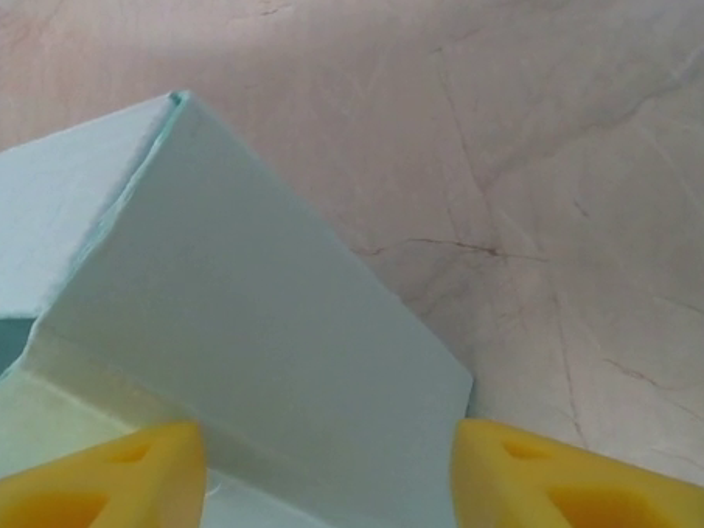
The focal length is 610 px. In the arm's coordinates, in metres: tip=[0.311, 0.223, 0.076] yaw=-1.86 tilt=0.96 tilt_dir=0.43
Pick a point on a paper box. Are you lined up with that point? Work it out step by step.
Paper box: at (115, 275)
Spot straight below the gripper: (521, 415)
Offset right in the picture: about -0.011 m
Offset up in the picture: about 0.025 m
Picture right, in the arm's axes = (cos(yaw), sin(yaw)) = (cos(-1.86), sin(-1.86)) = (-0.285, -0.958)
Picture up, in the arm's axes = (-sin(yaw), cos(yaw)) = (0.958, -0.285)
Move = offset right * picture right + offset up * picture up = -0.011 * (-0.285, -0.958) + 0.025 * (0.958, -0.285) = (0.027, 0.003) m
New position = tip + move = (0.311, 0.223) + (0.027, 0.003) = (0.338, 0.226) m
Distance to move = sqrt(0.027^2 + 0.003^2) = 0.027 m
Lined up (within 0.02 m)? 0.027 >= 0.02, so no
